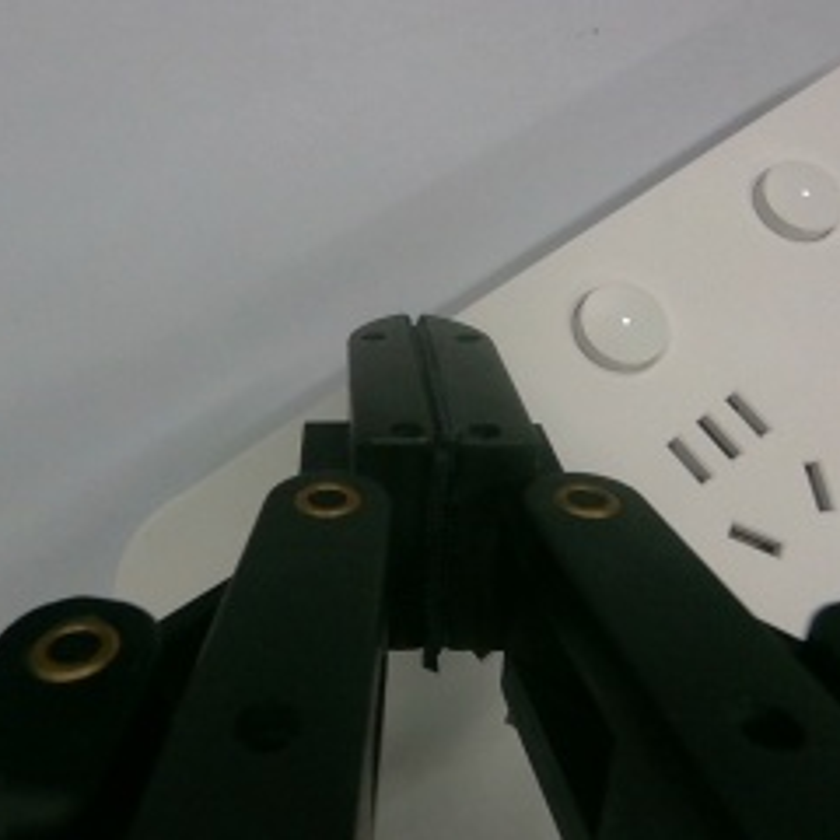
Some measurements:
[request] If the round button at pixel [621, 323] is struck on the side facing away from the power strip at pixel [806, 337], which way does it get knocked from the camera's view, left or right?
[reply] Right
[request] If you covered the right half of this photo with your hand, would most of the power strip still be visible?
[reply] No
